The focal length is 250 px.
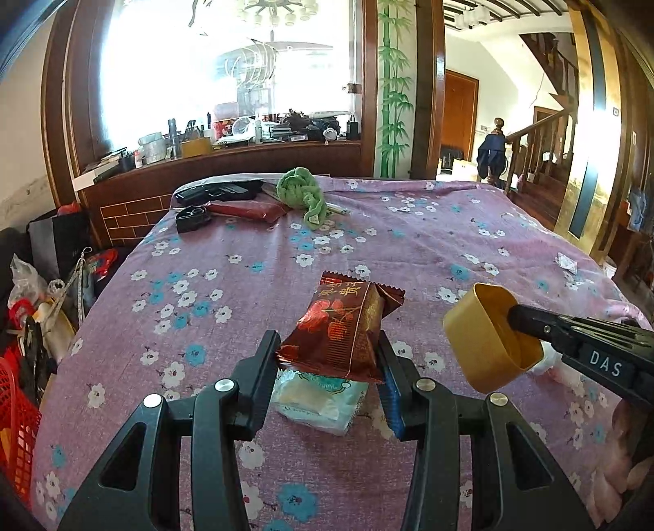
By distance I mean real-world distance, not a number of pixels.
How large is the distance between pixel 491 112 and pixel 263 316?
5236 millimetres

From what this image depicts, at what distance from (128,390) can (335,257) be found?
277 mm

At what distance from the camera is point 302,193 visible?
16.74 inches

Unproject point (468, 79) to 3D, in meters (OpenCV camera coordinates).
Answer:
(2.652, -3.574, 3.037)

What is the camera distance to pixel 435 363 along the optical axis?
0.19 meters

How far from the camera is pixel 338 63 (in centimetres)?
70.6

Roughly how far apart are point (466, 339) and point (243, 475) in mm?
161

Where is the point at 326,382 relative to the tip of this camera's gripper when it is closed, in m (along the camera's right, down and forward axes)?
(0.001, 0.040, 0.028)

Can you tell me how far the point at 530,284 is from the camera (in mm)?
272

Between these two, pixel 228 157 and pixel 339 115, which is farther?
pixel 339 115

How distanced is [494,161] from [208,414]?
308.4 cm

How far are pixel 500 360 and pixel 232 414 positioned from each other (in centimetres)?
12.4

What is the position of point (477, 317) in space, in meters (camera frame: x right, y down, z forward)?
(0.083, 0.025, 0.118)

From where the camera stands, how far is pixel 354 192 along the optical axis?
541 millimetres

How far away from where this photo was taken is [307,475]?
0.12 m

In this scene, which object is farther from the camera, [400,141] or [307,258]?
[400,141]

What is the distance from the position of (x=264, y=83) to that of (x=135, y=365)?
93.4 cm

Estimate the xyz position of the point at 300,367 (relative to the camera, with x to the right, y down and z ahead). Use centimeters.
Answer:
(-1.0, 3.8, 9.6)

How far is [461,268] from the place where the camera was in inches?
11.53

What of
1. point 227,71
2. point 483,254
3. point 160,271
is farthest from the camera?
point 227,71

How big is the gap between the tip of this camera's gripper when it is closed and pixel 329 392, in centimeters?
5.1

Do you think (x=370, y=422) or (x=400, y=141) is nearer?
(x=370, y=422)

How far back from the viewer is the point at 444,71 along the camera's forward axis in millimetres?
603

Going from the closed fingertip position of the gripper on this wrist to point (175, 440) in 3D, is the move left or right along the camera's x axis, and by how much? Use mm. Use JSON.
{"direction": "left", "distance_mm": 49}

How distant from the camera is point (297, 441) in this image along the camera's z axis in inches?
5.45

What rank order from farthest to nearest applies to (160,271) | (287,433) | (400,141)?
(400,141), (160,271), (287,433)

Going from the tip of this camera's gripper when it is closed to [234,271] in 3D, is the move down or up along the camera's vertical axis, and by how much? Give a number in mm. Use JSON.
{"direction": "up", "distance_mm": 35}
